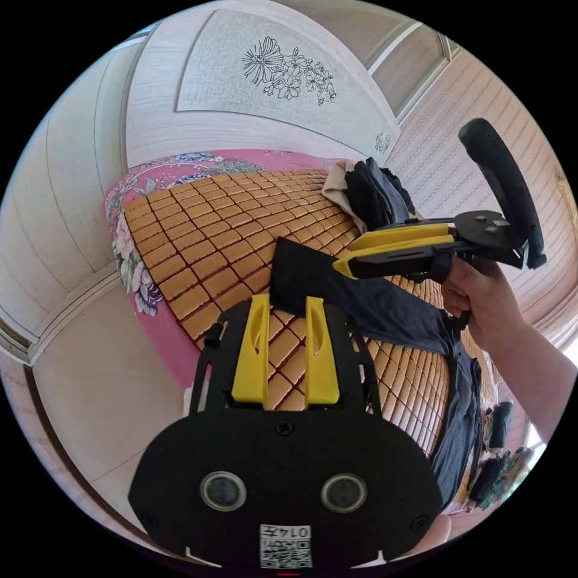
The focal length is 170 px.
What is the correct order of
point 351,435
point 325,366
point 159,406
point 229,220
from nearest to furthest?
point 351,435 → point 325,366 → point 159,406 → point 229,220

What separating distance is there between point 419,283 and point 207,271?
1.905ft

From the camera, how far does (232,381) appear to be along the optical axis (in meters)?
0.065

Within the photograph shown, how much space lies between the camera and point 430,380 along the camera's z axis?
0.273 m

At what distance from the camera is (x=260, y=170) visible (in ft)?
1.304

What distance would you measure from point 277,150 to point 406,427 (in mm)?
918

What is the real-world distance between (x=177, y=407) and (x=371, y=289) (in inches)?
13.70

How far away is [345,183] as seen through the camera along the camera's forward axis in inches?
17.10

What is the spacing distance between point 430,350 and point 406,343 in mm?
119

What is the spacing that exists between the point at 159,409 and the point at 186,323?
0.099 metres

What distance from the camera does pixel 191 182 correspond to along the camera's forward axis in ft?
0.857

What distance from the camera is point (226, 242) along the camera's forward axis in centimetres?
22.6

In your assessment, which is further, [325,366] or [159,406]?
[159,406]

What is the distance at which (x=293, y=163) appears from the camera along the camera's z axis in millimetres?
515

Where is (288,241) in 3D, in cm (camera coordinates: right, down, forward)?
(-0.4, -9.1, 27.7)

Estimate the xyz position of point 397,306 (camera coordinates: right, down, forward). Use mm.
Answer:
(227, 24, 317)

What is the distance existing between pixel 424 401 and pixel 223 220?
1.681 feet

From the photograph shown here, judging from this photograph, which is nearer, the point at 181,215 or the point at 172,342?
the point at 172,342

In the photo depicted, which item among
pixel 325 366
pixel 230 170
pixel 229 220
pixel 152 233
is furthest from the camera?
pixel 230 170

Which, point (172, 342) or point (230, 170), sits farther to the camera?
point (230, 170)

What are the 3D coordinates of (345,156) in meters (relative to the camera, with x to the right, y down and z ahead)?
(0.367, -0.929, 0.877)

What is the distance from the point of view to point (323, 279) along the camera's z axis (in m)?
0.268

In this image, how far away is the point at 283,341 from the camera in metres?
0.198
